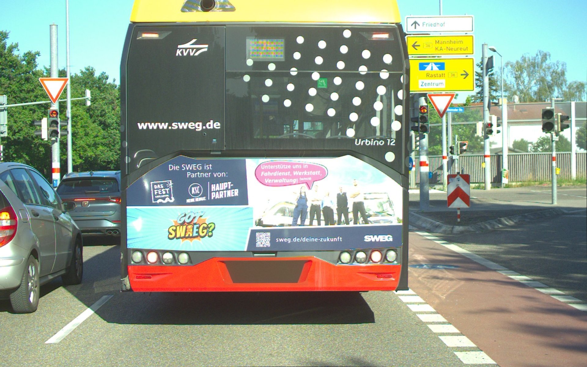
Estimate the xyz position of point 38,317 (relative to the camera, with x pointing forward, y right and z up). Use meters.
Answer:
(10.60, -2.56, -1.39)

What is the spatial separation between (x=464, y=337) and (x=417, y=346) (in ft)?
2.23

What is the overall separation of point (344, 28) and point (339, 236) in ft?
5.85

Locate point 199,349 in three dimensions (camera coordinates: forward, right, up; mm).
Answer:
(8668, -762, -1396)

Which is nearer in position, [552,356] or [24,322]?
[552,356]

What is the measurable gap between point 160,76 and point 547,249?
37.8 feet

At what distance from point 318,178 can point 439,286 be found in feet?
15.1

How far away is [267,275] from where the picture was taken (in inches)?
362

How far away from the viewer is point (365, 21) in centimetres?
909

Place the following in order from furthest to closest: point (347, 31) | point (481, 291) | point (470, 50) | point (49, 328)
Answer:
point (470, 50) → point (481, 291) → point (49, 328) → point (347, 31)

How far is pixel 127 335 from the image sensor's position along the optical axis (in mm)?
9280

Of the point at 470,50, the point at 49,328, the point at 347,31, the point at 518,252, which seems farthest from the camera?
the point at 470,50

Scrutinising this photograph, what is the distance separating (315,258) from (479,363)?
1757 mm

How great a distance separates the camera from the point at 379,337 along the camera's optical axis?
9.30 meters

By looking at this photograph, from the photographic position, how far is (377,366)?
7.98m

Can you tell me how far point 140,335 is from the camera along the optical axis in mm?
9378

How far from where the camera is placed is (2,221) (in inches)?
406

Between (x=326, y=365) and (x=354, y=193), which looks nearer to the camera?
(x=326, y=365)

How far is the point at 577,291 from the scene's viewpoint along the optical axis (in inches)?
502

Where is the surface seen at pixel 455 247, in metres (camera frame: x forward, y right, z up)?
(19.06, 2.98, -1.22)

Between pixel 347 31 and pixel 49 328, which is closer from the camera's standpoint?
pixel 347 31

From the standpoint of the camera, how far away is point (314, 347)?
8.73 metres

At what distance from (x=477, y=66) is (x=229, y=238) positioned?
22.7 meters
